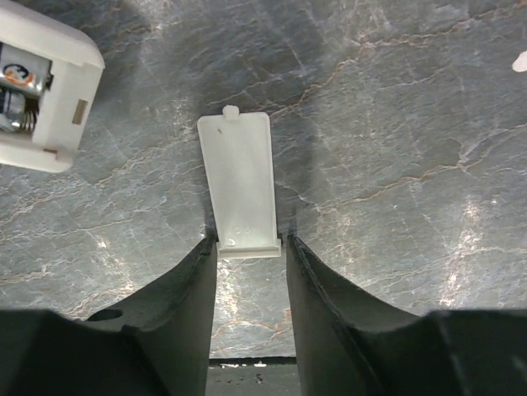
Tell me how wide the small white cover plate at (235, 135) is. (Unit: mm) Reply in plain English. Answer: Width-wise, the small white cover plate at (235, 135) comes in at 24 mm.
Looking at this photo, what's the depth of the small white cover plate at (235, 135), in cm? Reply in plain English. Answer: Relative to the camera, the small white cover plate at (235, 135) sits at a depth of 12.2 cm.
